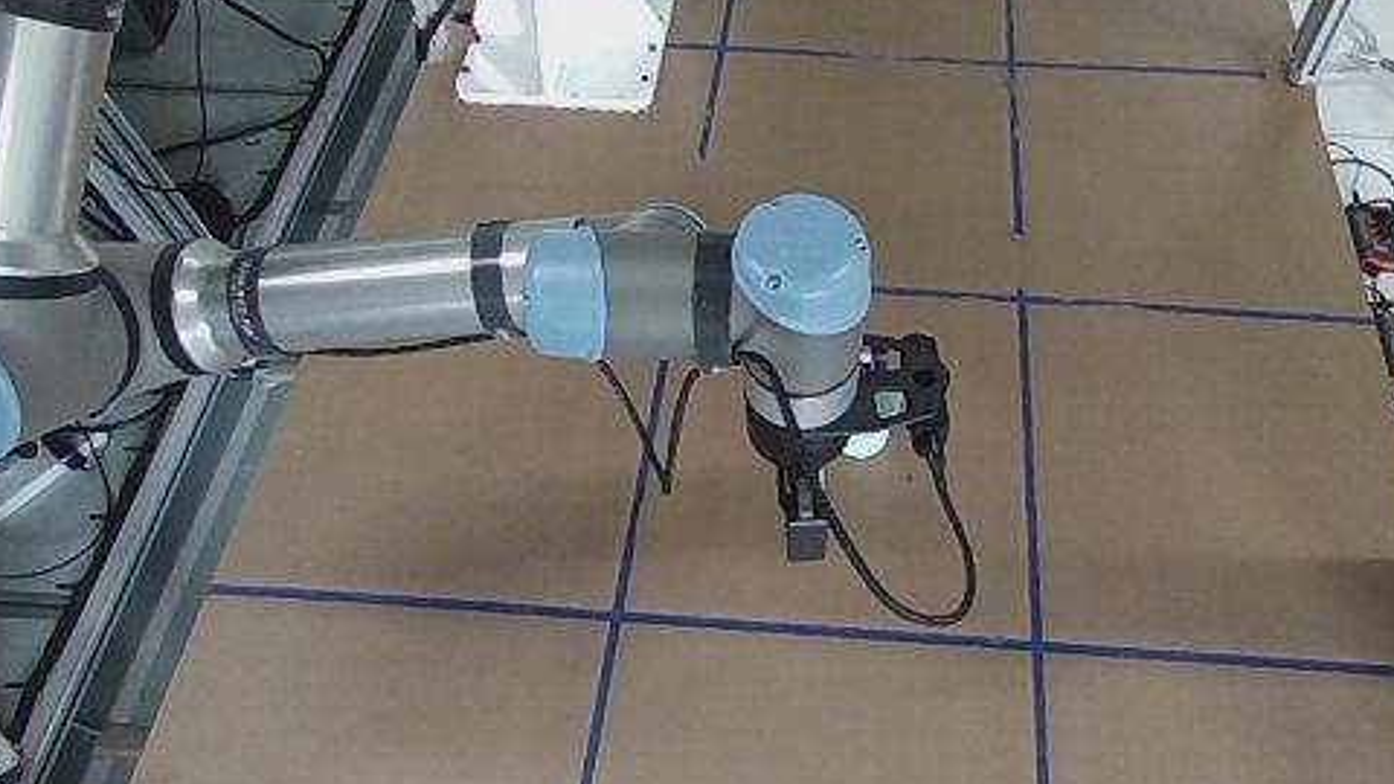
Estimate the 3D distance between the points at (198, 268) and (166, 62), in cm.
218.3
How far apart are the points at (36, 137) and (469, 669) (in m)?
0.60
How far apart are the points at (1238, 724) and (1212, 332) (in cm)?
43.4
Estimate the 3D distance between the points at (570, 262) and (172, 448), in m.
1.73
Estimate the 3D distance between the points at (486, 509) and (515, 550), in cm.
5.8
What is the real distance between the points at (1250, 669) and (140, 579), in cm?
179.8
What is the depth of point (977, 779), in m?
0.94
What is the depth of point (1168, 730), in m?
0.96
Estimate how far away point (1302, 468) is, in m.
1.12
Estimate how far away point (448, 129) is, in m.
1.39
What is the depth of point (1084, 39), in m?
1.50
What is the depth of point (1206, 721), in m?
0.97
